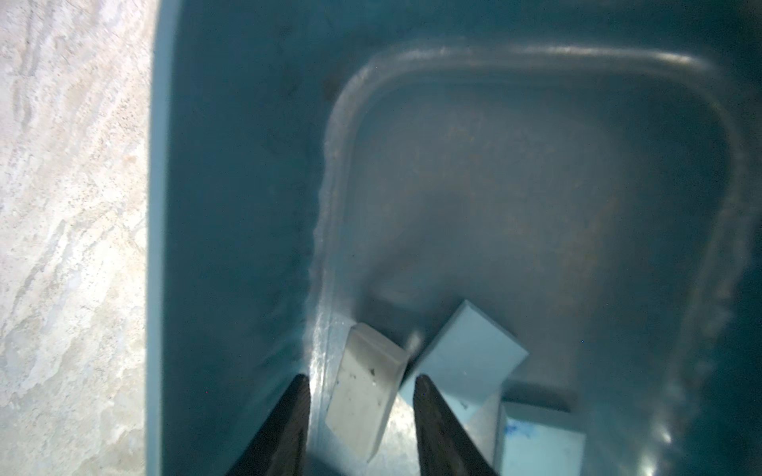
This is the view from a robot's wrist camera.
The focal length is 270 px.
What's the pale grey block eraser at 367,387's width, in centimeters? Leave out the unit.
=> 2.5
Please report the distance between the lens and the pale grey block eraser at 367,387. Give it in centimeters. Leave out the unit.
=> 10.7
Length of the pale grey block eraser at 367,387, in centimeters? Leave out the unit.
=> 5.0
